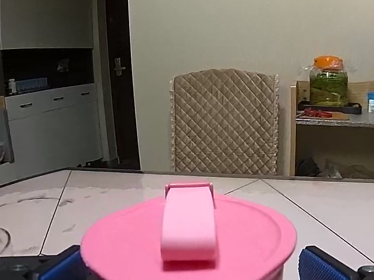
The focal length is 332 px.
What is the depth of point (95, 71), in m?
3.047
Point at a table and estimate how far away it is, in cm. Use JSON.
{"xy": [368, 218], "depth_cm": 42.2}
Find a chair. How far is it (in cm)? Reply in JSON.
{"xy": [225, 121], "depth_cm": 123.6}
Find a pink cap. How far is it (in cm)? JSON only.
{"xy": [187, 262], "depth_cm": 11.0}
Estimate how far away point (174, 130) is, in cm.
129.0
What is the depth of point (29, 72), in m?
2.456
